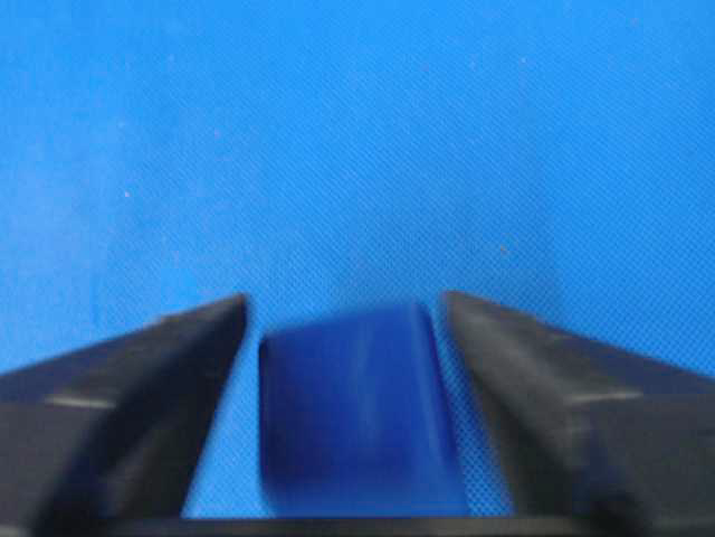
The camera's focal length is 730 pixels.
**From this vantage point, how far off is point <94, 441>? (in m) Answer in a sentence.**
The camera is 0.085m from point <94, 441>.

**What distance separates point <713, 479> from the camera? (in m) Answer in a sentence.**
Its depth is about 0.077m.

**Distance of point <709, 188> from camera < 0.5m?**
yes

